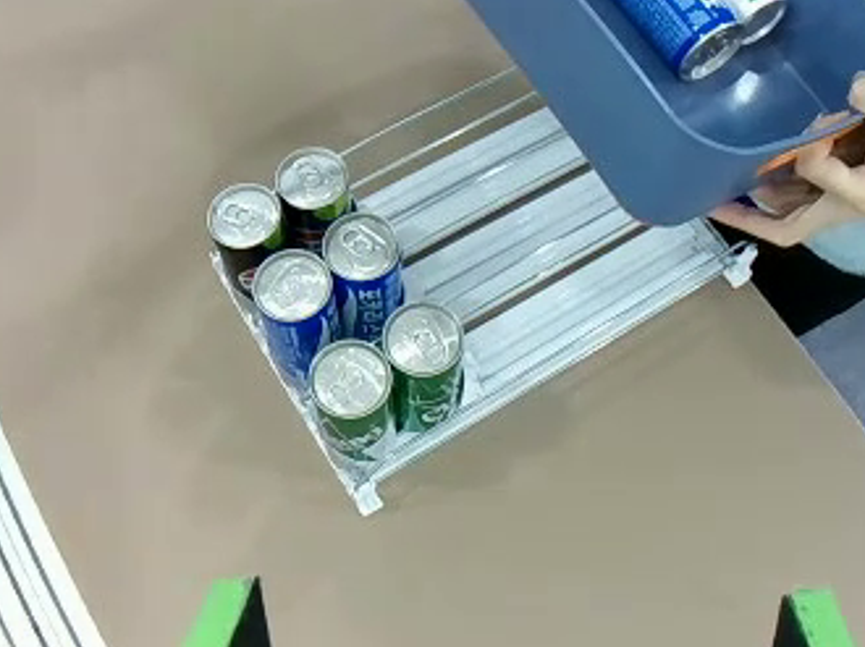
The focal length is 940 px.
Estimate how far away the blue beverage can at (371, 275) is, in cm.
62.2
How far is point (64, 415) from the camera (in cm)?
69.4
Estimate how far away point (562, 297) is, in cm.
76.0
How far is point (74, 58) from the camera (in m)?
0.83
